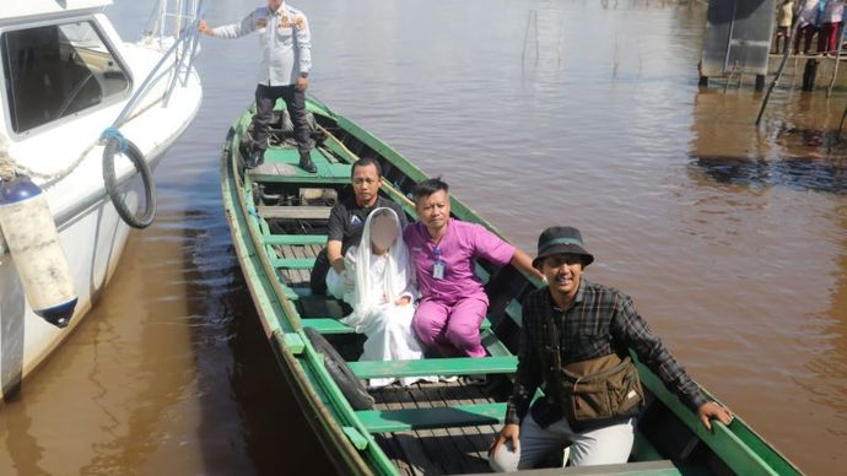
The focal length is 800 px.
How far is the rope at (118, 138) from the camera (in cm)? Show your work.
Edge pixels: (102, 132), (128, 147)
True size ≈ 20.6 cm
Apparent size = sqrt((128 - 102)^2 + (147 - 132)^2) = 30 px
Depth = focal length * true size / apparent size = 800 * 20.6 / 30 = 549.3 cm
